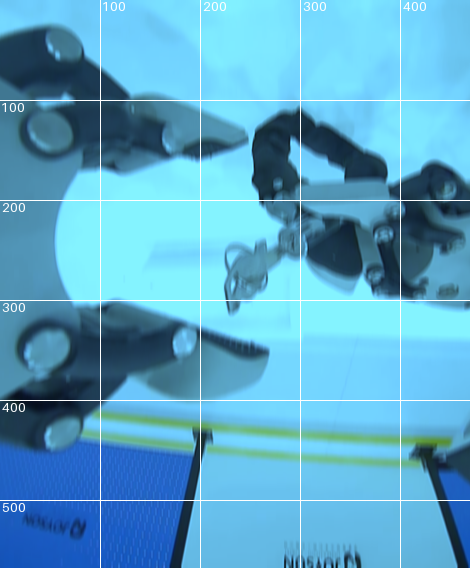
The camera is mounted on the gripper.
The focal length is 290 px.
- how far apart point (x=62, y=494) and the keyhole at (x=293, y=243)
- Approximately 248.6 cm.
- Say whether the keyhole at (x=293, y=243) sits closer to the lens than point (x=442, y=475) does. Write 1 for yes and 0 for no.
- 1
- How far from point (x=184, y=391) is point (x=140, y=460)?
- Around 237.4 cm.
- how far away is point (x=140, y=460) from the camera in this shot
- Somewhere near 206.7 cm.
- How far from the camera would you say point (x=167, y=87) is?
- Depth: 34.6 cm.
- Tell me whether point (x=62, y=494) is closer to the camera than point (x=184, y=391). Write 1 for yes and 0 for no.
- 0
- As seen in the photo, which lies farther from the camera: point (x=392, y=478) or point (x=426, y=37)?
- Point (x=392, y=478) is the farther one.
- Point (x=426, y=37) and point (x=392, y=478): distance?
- That's roughly 248.8 cm.
